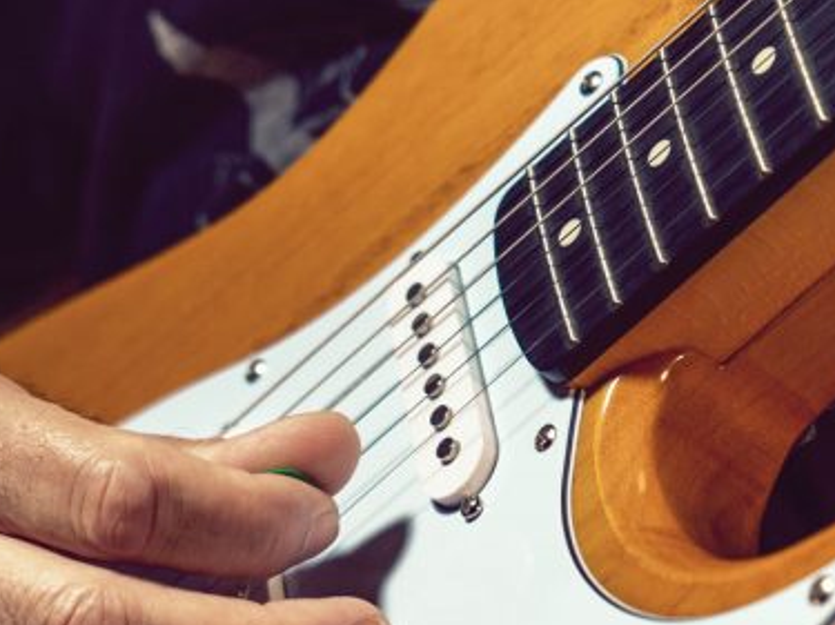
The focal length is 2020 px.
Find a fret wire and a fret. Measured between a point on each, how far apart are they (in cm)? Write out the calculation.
Fret wire: at (548, 256), depth: about 54.8 cm
Fret: at (764, 67), depth: about 50.3 cm
Gap in the image plane: about 6.7 cm
Depth gap = 54.8 - 50.3 = 4.5 cm
Total distance = sqrt(gap in the image plane^2 + depth gap^2) = sqrt(6.7^2 + 4.5^2) = 8.1 cm
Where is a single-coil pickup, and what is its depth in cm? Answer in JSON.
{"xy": [441, 385], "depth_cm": 56.8}
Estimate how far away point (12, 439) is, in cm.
54.0
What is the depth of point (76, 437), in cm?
53.0
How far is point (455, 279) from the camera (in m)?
0.585
